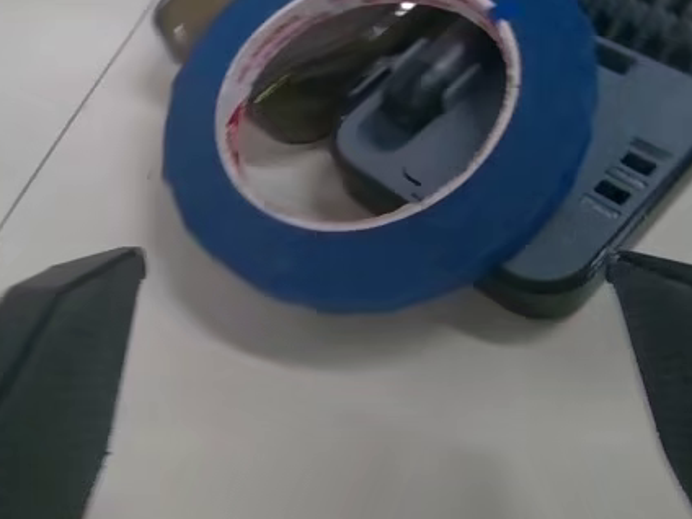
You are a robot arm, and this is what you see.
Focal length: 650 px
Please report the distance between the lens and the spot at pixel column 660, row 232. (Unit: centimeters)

Around 16.6 cm.

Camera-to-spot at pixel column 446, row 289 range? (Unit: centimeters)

Around 14.8 cm.

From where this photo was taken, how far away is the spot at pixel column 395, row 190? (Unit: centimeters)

Around 16.7 cm.

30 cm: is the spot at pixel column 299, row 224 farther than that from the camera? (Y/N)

N.

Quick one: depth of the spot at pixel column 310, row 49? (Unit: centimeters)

Around 19.2 cm.

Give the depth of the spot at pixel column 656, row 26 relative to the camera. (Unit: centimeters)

Around 17.7 cm.

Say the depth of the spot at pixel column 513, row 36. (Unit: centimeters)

Around 15.7 cm.

